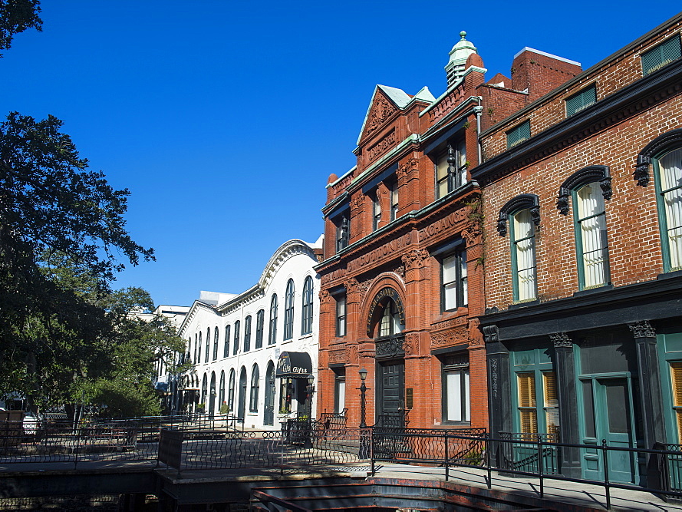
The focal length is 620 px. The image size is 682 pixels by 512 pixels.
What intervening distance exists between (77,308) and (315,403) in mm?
16236

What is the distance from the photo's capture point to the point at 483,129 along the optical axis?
20.0m

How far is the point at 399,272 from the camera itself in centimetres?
2393

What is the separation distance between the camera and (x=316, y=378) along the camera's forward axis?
30869 mm

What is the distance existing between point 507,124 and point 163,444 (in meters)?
13.9

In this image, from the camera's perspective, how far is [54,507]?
22634 mm

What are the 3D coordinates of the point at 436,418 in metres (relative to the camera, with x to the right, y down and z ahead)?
(3.29, 5.58, 21.09)

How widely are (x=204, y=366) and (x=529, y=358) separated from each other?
43.4 metres

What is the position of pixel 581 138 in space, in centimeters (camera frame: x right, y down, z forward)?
(624, -304, 1585)

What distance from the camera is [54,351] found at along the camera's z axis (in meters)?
17.4

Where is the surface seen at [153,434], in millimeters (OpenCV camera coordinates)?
(-8386, 7980, 27787)

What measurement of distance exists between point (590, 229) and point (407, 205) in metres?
9.23

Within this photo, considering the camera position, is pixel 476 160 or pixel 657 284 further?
pixel 476 160

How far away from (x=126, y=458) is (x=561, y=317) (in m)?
14.8

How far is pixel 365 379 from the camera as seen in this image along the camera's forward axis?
25315mm

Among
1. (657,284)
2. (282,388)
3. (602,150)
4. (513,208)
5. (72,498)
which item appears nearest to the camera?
(657,284)

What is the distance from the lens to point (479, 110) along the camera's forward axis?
20.1 metres

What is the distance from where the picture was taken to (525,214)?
17786mm

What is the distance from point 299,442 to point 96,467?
849 centimetres

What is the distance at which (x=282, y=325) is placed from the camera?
3760 cm

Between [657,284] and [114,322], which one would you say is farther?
[114,322]

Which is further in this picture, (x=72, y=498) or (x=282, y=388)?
(x=282, y=388)

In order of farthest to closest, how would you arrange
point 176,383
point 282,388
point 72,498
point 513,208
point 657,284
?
point 176,383 → point 282,388 → point 72,498 → point 513,208 → point 657,284
